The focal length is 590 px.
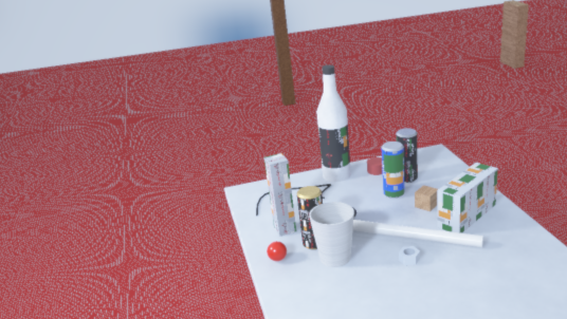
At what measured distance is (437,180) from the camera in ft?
4.941

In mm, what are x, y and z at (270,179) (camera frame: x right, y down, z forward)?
(-27, 43, 1303)

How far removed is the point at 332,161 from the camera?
5.039ft

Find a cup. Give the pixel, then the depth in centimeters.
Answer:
[333,235], 117.2 centimeters

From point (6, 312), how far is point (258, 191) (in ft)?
4.219

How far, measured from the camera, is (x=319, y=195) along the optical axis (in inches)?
48.73

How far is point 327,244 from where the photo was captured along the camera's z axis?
1188 millimetres

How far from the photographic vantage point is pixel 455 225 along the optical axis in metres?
1.263

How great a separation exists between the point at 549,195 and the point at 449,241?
5.176ft

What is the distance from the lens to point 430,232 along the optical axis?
1.248m

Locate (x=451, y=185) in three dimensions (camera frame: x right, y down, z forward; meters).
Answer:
(0.367, 0.057, 1.273)

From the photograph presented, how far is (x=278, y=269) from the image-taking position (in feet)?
4.053

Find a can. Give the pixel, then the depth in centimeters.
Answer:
(306, 206), 123.7 centimeters

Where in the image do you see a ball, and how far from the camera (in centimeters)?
(276, 250), 123.9 centimeters

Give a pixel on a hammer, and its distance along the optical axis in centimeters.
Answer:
(418,232), 125.8 centimeters

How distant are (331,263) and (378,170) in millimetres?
423

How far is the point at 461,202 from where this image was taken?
1.234m
